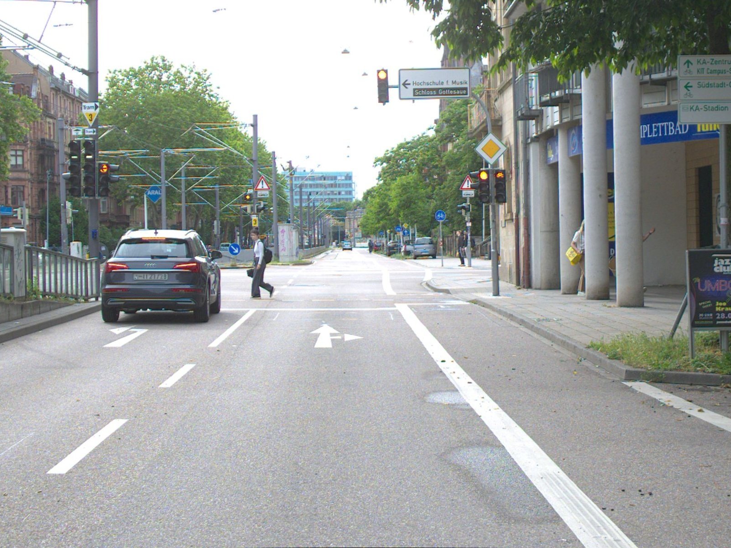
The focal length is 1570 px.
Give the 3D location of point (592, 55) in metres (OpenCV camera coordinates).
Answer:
(2.74, -2.62, 18.85)

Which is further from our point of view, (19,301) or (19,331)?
(19,301)

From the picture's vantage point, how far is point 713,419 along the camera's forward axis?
42.8ft

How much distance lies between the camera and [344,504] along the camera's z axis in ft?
29.1

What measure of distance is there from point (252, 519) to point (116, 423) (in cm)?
444

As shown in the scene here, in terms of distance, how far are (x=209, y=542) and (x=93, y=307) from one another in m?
21.8

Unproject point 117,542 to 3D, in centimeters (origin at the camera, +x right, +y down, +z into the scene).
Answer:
(-124, 133, 781)

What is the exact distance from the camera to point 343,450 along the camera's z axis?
36.6 ft

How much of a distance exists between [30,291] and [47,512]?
1810 cm

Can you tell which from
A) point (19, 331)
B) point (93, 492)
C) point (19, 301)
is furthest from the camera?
point (19, 301)

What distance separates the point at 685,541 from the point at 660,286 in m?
27.2

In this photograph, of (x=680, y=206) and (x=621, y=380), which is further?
(x=680, y=206)

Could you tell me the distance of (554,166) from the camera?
4015 cm

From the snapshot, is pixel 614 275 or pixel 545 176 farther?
pixel 545 176

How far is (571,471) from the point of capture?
10.1 m

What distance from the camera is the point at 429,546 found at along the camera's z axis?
7.74m

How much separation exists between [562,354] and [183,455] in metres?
10.1

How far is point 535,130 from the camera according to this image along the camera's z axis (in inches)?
1607

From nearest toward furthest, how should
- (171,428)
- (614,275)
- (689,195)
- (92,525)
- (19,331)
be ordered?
(92,525), (171,428), (19,331), (614,275), (689,195)

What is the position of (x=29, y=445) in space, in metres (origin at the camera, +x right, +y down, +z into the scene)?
(-2.45, 1.24, 11.40)

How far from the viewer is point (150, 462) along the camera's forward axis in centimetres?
1050

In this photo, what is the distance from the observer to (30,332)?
76.4 feet

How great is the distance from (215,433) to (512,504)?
3.79m
